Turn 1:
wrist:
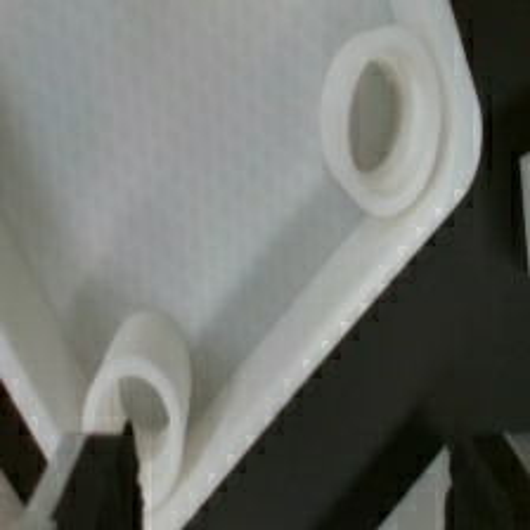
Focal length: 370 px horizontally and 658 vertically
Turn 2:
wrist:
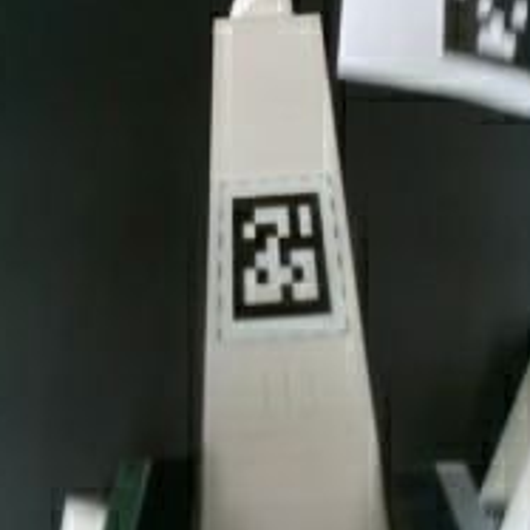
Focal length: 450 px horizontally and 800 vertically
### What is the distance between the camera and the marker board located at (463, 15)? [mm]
235 mm

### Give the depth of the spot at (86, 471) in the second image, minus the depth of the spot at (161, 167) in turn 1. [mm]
59 mm

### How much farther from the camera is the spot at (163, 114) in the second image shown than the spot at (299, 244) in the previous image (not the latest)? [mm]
80 mm

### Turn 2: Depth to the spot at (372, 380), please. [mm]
204 mm

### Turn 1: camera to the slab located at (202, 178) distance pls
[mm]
142 mm

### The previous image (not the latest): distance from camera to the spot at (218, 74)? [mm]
138 mm

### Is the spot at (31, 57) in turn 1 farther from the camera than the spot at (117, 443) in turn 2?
No

